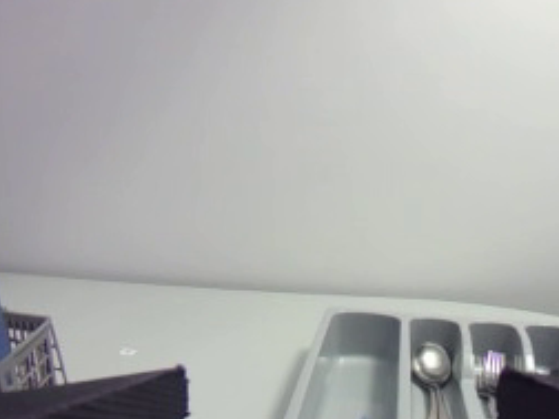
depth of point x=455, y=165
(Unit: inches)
29.9 inches.
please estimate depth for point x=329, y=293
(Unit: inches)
32.1 inches.
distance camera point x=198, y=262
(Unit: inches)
32.6 inches.
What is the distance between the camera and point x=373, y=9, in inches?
29.0 inches.
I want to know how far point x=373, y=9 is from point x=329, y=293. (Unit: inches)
18.2 inches.
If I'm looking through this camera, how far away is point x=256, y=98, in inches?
30.6 inches.
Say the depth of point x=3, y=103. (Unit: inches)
32.4 inches.
